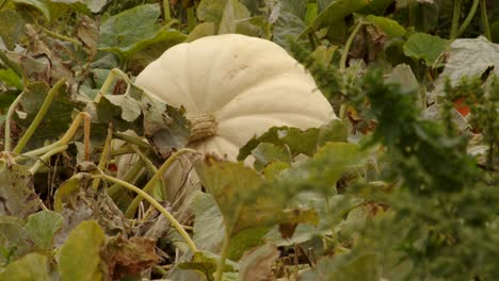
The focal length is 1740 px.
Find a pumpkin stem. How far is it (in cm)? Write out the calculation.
Position in the image: (202, 126)
Endpoints: (199, 139), (203, 113)
Size in pixels = sqrt((203 - 199)^2 + (139 - 113)^2) = 26 px
True size ≈ 5.6 cm
Depth = focal length * true size / size in pixels = 1740 * 5.6 / 26 = 374.8 cm
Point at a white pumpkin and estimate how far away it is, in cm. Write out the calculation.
Position in the image: (231, 94)
Endpoints: (138, 85), (317, 89)
Size in pixels = sqrt((317 - 138)^2 + (89 - 85)^2) = 179 px
True size ≈ 38.2 cm
Depth = focal length * true size / size in pixels = 1740 * 38.2 / 179 = 371.3 cm
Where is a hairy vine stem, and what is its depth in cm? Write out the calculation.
Position in the image: (154, 204)
Endpoints: (99, 170), (196, 248)
Size in pixels = sqrt((196 - 99)^2 + (248 - 170)^2) = 124 px
True size ≈ 20.5 cm
Depth = focal length * true size / size in pixels = 1740 * 20.5 / 124 = 287.7 cm
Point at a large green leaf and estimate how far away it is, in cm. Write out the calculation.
Position in the image: (129, 27)
Endpoints: (98, 45), (160, 11)
Size in pixels = sqrt((160 - 98)^2 + (45 - 11)^2) = 71 px
True size ≈ 17.1 cm
Depth = focal length * true size / size in pixels = 1740 * 17.1 / 71 = 419.1 cm
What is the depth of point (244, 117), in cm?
365.2
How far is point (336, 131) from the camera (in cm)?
314.1
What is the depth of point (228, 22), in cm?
406.7
